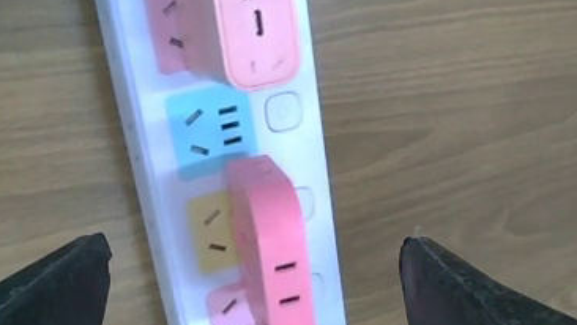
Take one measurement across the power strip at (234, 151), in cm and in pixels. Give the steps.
Real size ≈ 8.1 cm
Opposite edges: (133, 164), (324, 141)
Apparent size = √((324 - 133)² + (164 - 141)²) = 192 px
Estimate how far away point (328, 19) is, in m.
0.287
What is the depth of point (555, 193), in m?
0.387
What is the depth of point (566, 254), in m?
0.406
